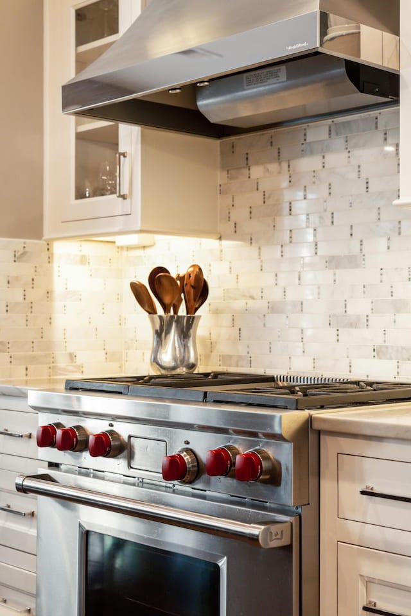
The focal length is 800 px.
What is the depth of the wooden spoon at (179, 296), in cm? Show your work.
Edge pixels: (179, 274), (177, 315)
Physical span across the view ≈ 13.1 cm
Apparent span = √((179 - 177)² + (315 - 274)²) = 41 px
Depth = focal length · physical span / apparent span = 800 · 13.1 / 41 = 255.6 cm
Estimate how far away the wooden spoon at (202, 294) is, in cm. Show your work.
Edge pixels: (205, 280), (195, 314)
Physical span across the view ≈ 11.5 cm
Apparent span = √((205 - 195)² + (314 - 280)²) = 35 px
Depth = focal length · physical span / apparent span = 800 · 11.5 / 35 = 262.9 cm
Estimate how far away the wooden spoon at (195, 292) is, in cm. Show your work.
Edge pixels: (195, 264), (192, 315)
Physical span across the view ≈ 16.3 cm
Apparent span = √((195 - 192)² + (315 - 264)²) = 51 px
Depth = focal length · physical span / apparent span = 800 · 16.3 / 51 = 255.7 cm
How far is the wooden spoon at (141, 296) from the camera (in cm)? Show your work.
Edge pixels: (134, 280), (152, 314)
Physical span across the view ≈ 12.3 cm
Apparent span = √((152 - 134)² + (314 - 280)²) = 38 px
Depth = focal length · physical span / apparent span = 800 · 12.3 / 38 = 258.9 cm
